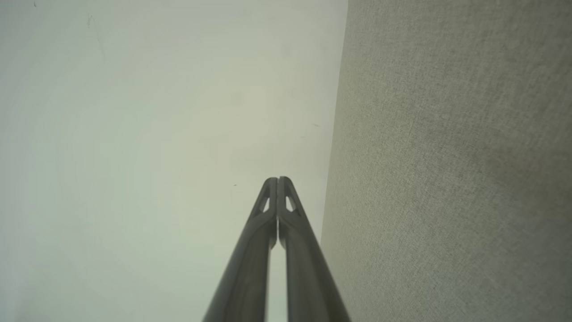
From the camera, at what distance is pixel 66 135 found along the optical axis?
1.211 ft

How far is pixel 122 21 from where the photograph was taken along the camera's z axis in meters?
0.32

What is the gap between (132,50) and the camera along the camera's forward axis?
13.01 inches

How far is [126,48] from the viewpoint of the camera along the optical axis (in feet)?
1.08

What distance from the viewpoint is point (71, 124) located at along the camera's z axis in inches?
14.38

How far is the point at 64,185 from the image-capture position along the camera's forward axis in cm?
40.8
